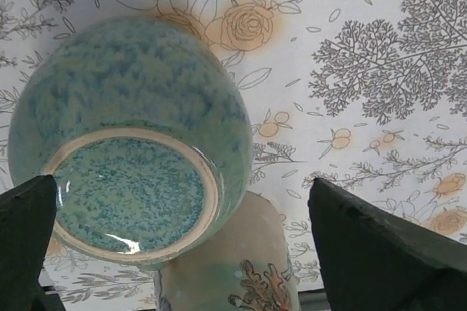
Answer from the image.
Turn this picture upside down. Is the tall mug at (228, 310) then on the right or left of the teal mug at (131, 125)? left
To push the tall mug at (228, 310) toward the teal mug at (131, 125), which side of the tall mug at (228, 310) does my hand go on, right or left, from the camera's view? right
